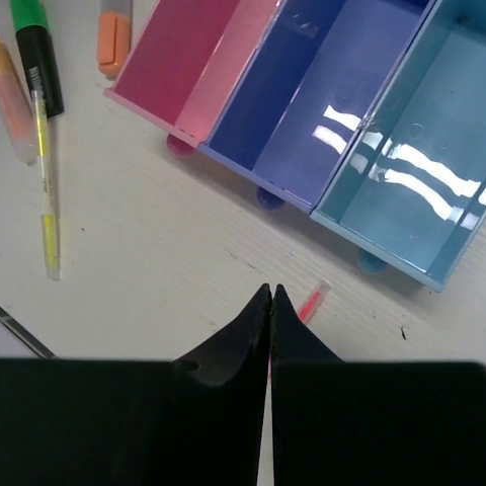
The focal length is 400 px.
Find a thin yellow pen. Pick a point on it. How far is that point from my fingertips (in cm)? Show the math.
Where the fingertips would meet: at (272, 293), depth ≈ 14.9 cm
Thin yellow pen: at (49, 218), depth ≈ 32.8 cm
Ahead = object depth − fingertip depth = 32.8 − 14.9 = 17.9 cm
Right of the fingertips ≈ -19.4 cm
Down from the fingertips ≈ -4.2 cm
Distance = √(ahead² + right² + down²) = √(17.9² + (-19.4)² + (-4.2)²) = 26.7 cm
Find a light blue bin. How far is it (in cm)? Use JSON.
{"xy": [474, 90], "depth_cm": 25.3}
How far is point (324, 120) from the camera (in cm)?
27.6
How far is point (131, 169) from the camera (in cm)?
31.7
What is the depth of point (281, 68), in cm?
24.8
